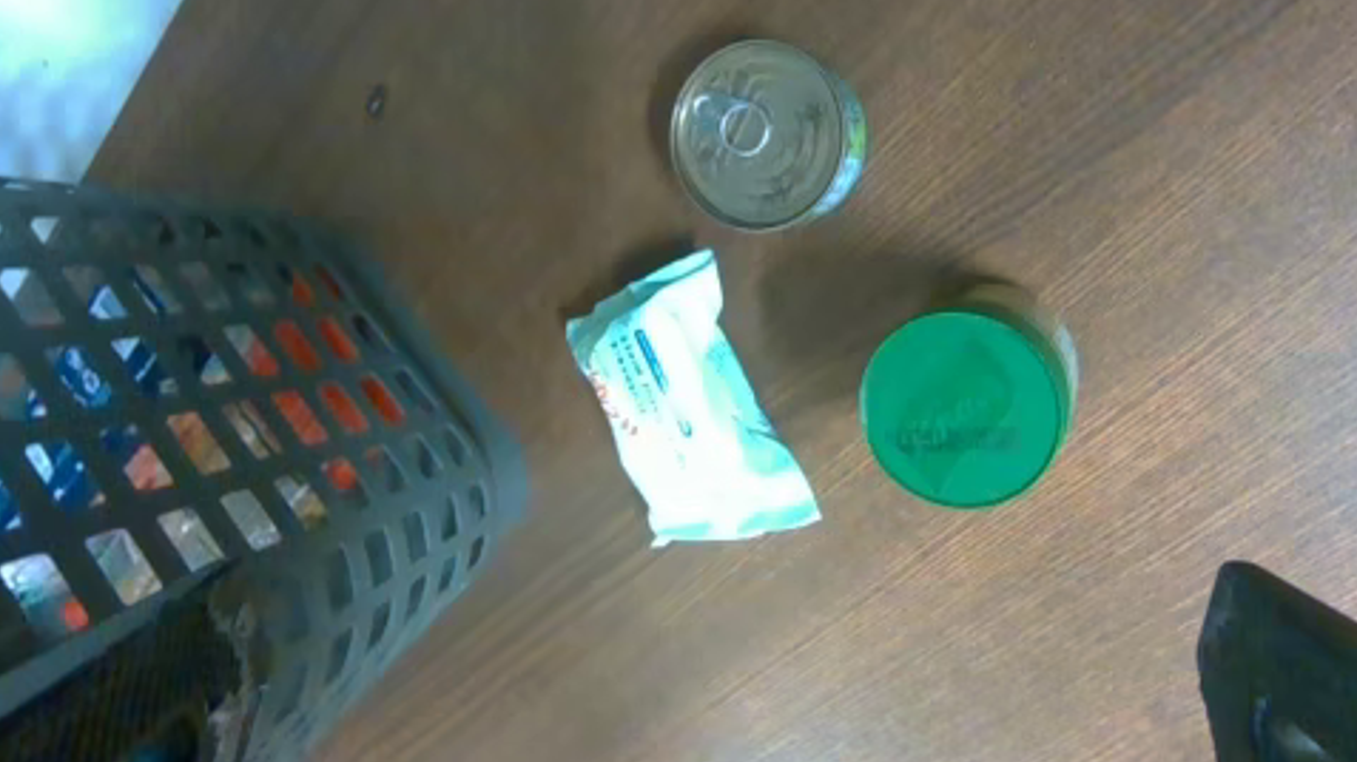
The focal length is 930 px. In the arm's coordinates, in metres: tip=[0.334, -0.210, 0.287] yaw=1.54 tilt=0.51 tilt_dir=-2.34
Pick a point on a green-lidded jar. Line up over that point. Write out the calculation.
Green-lidded jar: pixel (971, 371)
Where the gripper would land: (999, 323)
Gap right in the image ≈ -0.008 m
Gap up in the image ≈ -0.015 m
Image right, in the arm's axes = (cos(yaw), sin(yaw)) = (cos(1.54), sin(1.54)) = (0.031, 1.000)
Image up, in the arm's axes = (-sin(yaw), cos(yaw)) = (-1.000, 0.031)
Move = gap right * image right + gap up * image up = -0.008 * (0.031, 1.000) + (-0.015) * (-1.000, 0.031) = (0.015, -0.008) m
Goal = tip + move = (0.334, -0.210) + (0.015, -0.008) = (0.349, -0.218) m
Length of the move = sqrt(0.015^2 + (-0.008)^2) = 0.017 m
Lined up before the move (within 0.02 m)? 0.017 < 0.02, so yes
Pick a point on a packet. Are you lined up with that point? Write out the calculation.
Packet: pixel (706, 459)
Where the gripper would land: (999, 323)
Gap right in the image ≈ -0.120 m
Gap up in the image ≈ -0.071 m
Image right, in the arm's axes = (cos(yaw), sin(yaw)) = (cos(1.54), sin(1.54)) = (0.031, 1.000)
Image up, in the arm's axes = (-sin(yaw), cos(yaw)) = (-1.000, 0.031)
Move = gap right * image right + gap up * image up = -0.120 * (0.031, 1.000) + (-0.071) * (-1.000, 0.031) = (0.067, -0.122) m
Goal = tip + move = (0.334, -0.210) + (0.067, -0.122) = (0.401, -0.332) m
Length of the move = sqrt(0.067^2 + (-0.122)^2) = 0.139 m
Lined up (within 0.02 m)? 0.139 >= 0.02, so no
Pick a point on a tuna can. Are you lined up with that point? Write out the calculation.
Tuna can: pixel (769, 126)
Where the gripper would land: (999, 323)
Gap right in the image ≈ -0.096 m
Gap up in the image ≈ 0.066 m
Image right, in the arm's axes = (cos(yaw), sin(yaw)) = (cos(1.54), sin(1.54)) = (0.031, 1.000)
Image up, in the arm's axes = (-sin(yaw), cos(yaw)) = (-1.000, 0.031)
Move = gap right * image right + gap up * image up = -0.096 * (0.031, 1.000) + 0.066 * (-1.000, 0.031) = (-0.069, -0.094) m
Goal = tip + move = (0.334, -0.210) + (-0.069, -0.094) = (0.265, -0.304) m
Length of the move = sqrt((-0.069)^2 + (-0.094)^2) = 0.117 m
Lined up (within 0.02 m)? 0.117 >= 0.02, so no
